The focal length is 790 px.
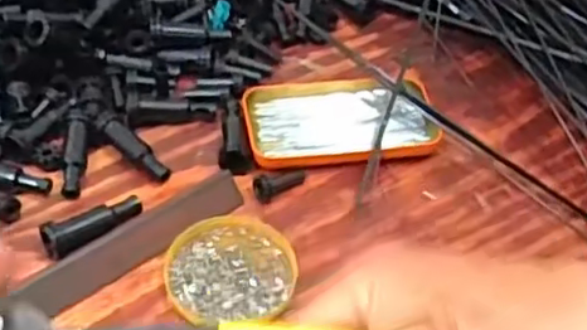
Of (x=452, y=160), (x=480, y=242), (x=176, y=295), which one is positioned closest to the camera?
(x=176, y=295)

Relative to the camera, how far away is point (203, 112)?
61.4 centimetres

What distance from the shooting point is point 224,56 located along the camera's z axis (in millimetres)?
653

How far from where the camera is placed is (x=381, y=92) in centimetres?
64.8

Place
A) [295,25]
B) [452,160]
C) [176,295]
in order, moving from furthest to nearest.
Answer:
1. [295,25]
2. [452,160]
3. [176,295]

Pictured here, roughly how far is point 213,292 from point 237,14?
0.266 meters

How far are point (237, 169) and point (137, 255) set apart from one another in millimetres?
95

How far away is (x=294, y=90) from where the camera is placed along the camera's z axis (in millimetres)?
636

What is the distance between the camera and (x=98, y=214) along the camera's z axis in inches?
20.91

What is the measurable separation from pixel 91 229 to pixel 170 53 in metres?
0.183

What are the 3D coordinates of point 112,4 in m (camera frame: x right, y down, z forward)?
(-0.140, -0.124, 0.630)

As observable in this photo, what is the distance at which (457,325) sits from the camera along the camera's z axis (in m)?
0.205

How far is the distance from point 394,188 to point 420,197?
2.0 cm

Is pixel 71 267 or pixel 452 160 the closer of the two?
pixel 71 267

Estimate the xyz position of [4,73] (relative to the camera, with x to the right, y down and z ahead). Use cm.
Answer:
(-20.9, -6.6, 58.9)

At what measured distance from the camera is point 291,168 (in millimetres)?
579

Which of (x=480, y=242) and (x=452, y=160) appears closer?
(x=480, y=242)

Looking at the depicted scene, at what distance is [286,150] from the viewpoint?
603 mm

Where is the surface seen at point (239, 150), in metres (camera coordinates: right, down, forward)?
(-0.038, -0.010, 0.568)

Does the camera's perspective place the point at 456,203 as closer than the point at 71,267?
No

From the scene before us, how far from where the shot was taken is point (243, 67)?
0.648m

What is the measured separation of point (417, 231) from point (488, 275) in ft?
1.152

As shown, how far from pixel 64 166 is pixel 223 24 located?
0.189m
